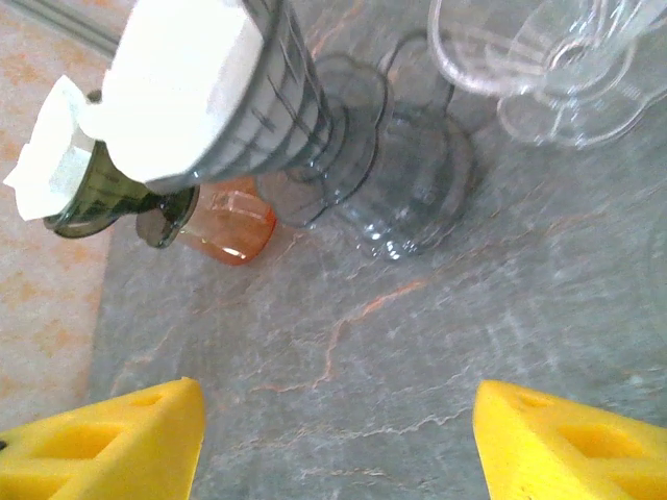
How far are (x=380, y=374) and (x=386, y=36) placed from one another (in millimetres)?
270

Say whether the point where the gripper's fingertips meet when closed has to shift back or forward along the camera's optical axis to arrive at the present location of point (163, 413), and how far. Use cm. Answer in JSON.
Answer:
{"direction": "back", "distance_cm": 1.9}

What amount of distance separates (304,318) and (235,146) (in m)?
0.209

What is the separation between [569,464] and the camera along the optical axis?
2.30 inches

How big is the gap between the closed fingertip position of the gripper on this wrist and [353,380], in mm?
208

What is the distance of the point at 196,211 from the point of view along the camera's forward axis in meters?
0.319

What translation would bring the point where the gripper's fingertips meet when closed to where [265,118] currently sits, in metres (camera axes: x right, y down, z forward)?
(-0.027, -0.083, 0.058)

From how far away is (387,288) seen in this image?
0.948 feet

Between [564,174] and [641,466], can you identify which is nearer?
[641,466]

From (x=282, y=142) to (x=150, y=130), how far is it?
0.051 meters

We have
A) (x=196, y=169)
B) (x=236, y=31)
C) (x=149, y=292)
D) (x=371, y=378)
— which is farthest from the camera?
(x=149, y=292)

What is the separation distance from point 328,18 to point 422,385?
0.347 m

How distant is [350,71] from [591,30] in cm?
14.4

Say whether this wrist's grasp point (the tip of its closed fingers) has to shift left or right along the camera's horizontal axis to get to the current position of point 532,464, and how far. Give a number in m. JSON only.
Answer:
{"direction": "right", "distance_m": 0.032}

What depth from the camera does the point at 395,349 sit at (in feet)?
0.901

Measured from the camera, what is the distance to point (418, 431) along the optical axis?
0.252 m

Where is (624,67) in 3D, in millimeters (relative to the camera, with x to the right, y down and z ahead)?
(154, -96, 217)

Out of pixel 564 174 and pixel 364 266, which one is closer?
pixel 564 174

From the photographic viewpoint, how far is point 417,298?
0.890 ft

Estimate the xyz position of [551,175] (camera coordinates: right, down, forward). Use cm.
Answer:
(12.2, -4.0, 23.0)

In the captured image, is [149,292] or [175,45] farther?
[149,292]

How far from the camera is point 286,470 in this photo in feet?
1.038

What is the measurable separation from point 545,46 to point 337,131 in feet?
0.488

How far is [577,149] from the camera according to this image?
22.4cm

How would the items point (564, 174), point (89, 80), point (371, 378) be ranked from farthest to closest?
point (89, 80) → point (371, 378) → point (564, 174)

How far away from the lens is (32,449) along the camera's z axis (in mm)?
62

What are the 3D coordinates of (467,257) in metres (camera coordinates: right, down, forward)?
(0.081, 0.007, 0.254)
